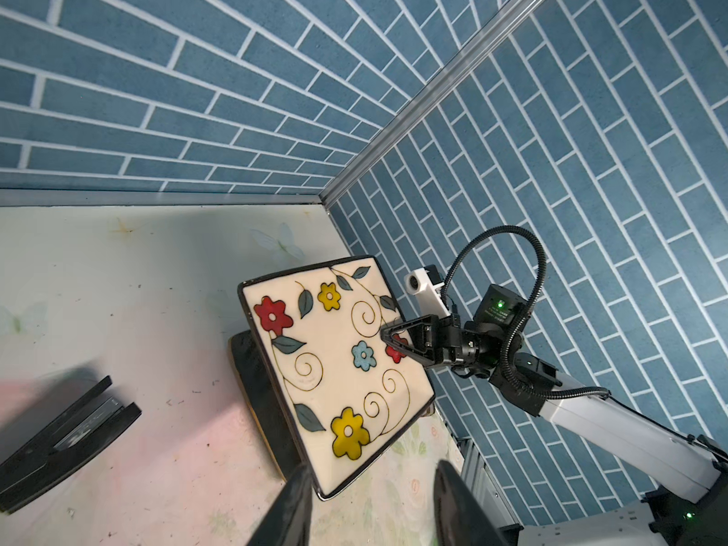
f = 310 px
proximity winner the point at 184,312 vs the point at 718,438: point at 184,312
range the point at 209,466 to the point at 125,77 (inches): 15
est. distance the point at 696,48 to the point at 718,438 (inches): 26
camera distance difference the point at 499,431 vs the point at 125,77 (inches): 17
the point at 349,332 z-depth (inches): 15
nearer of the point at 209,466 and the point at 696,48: point at 209,466
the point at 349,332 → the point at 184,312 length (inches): 9
